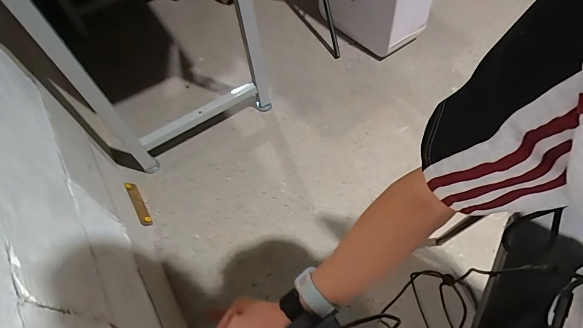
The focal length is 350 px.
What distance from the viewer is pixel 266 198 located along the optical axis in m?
1.054

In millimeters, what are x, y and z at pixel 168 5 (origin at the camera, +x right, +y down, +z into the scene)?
(-708, -916, 2034)

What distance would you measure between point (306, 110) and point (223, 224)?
508 millimetres

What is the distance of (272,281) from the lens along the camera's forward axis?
931 mm

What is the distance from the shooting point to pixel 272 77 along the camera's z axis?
1303mm

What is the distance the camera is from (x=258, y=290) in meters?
0.919

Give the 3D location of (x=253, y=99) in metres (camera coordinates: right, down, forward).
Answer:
(-0.132, -0.225, 1.240)

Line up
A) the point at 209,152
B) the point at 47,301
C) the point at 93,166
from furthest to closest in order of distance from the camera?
1. the point at 209,152
2. the point at 93,166
3. the point at 47,301

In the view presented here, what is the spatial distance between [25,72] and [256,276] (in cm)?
72.9

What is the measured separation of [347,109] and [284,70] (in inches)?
11.39

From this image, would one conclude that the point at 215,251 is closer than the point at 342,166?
Yes

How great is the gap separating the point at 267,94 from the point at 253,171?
0.328 m

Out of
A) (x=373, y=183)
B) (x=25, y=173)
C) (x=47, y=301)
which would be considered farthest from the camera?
(x=373, y=183)

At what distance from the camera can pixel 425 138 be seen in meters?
0.362

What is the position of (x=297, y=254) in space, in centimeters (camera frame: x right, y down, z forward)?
(1.5, 24.6, 95.9)

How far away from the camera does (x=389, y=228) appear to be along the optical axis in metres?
0.383

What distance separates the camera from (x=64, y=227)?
1.785 feet

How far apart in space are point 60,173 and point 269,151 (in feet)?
2.043

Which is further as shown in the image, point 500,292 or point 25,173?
point 25,173

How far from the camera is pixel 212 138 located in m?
1.215

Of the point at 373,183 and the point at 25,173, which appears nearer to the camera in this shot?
the point at 25,173

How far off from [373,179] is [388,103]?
32.6cm

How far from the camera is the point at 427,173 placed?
1.142 ft
